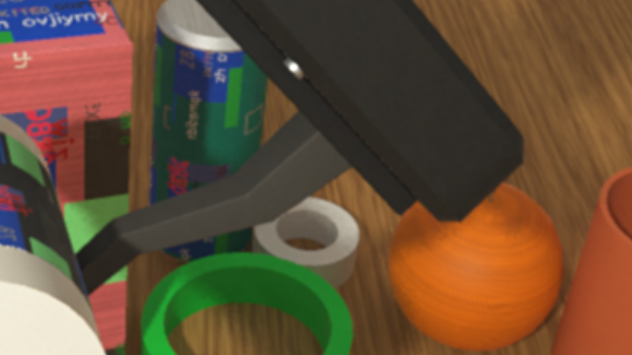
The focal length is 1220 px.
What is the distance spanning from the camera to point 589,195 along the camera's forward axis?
0.70m

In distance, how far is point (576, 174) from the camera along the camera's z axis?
2.361 ft

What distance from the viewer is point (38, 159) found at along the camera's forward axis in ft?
0.92

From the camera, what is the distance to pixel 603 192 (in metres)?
0.54

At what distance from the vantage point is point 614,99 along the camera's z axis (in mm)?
790

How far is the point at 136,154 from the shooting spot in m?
0.69

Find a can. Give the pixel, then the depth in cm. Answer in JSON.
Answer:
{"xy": [202, 113], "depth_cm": 56.1}
